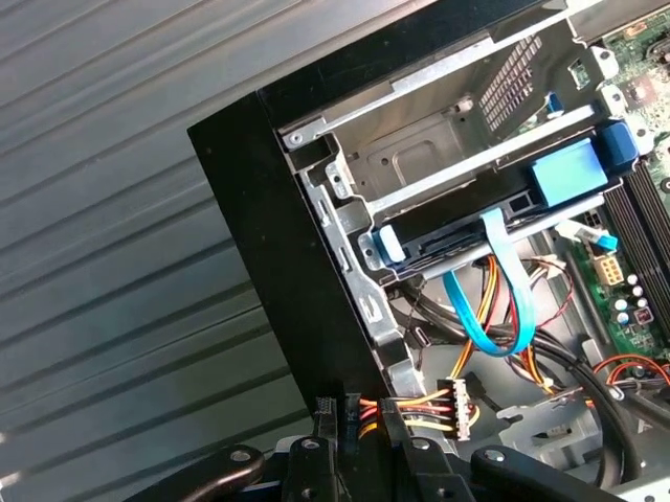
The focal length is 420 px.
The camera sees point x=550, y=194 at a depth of 177mm.
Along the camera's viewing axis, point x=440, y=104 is 312mm out.
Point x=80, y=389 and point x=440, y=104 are 398mm apart.
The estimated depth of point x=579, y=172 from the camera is 175mm.
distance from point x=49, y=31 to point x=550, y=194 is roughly 441mm
